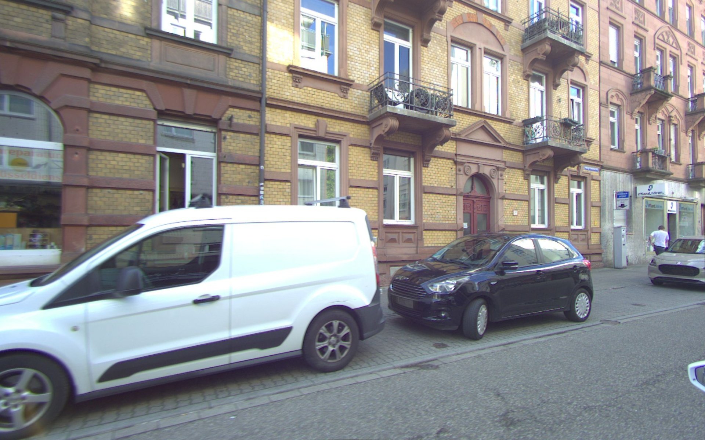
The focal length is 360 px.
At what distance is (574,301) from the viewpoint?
6.35 m

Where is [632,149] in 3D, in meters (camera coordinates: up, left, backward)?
(3.41, -13.40, -17.48)

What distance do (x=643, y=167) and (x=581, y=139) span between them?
12.6 feet

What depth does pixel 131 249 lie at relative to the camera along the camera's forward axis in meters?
3.13

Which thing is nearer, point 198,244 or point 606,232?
point 198,244

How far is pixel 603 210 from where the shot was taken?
15.8 metres

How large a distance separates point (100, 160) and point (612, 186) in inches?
708

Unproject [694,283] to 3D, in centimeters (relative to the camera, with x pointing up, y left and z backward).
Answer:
(-174, -1005, -1071)

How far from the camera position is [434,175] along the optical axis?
36.2ft

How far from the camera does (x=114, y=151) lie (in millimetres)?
6963

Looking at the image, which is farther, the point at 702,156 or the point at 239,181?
the point at 702,156

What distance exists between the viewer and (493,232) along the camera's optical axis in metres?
12.4

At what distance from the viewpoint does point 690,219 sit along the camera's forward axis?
20268mm

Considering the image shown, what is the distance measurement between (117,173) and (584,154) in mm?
16567

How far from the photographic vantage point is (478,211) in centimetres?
1237

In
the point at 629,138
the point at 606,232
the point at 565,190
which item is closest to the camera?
the point at 565,190

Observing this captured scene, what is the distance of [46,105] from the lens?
6375 mm

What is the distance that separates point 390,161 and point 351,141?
479cm

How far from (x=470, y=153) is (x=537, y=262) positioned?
21.1ft

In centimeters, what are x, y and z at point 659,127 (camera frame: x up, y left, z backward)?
(482, -1598, -1900)

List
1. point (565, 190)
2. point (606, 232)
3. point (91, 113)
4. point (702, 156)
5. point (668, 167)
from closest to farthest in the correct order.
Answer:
point (91, 113) < point (565, 190) < point (606, 232) < point (668, 167) < point (702, 156)

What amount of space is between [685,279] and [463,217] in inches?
255

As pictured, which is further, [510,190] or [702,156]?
[702,156]
